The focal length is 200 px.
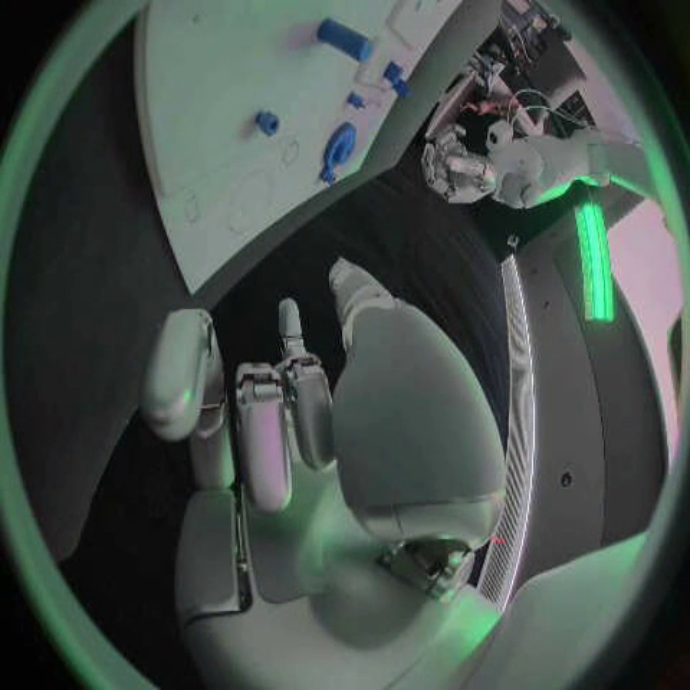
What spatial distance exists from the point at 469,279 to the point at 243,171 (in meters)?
1.67

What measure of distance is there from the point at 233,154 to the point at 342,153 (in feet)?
0.57

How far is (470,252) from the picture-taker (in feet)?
4.98

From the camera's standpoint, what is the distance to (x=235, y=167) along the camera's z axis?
0.398 ft

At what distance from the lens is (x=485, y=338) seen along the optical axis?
121.6cm

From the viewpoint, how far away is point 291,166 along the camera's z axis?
185 millimetres

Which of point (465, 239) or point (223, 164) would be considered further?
point (465, 239)

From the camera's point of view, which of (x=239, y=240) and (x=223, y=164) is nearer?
(x=223, y=164)

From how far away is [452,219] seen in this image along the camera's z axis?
5.039 ft

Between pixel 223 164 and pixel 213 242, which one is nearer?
pixel 223 164

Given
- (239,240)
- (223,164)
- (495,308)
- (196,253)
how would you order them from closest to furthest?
(223,164)
(196,253)
(239,240)
(495,308)

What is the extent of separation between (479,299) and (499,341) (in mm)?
359

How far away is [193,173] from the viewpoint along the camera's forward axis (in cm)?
8.4

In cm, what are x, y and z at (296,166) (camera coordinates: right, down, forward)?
(-5.2, -17.3, 19.4)

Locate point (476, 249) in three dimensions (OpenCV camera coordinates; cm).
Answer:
(141.3, -78.5, 162.1)

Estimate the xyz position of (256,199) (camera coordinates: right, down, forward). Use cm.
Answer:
(-9.0, -12.6, 17.7)

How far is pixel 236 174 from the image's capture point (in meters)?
0.13

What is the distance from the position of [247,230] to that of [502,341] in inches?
76.66

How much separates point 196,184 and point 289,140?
0.10 meters

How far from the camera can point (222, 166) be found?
111mm

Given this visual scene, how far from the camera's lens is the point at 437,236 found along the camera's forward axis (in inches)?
50.19

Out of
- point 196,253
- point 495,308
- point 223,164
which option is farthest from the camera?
point 495,308

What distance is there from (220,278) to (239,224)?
0.08m
